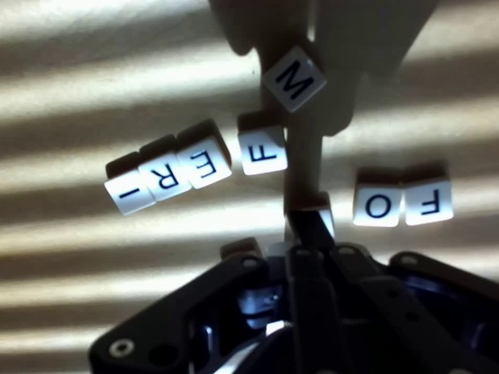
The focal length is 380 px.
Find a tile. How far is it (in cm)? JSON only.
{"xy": [292, 79], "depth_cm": 14.5}
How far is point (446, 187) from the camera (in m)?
0.157
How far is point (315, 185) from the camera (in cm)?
16.7
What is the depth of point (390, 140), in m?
0.156
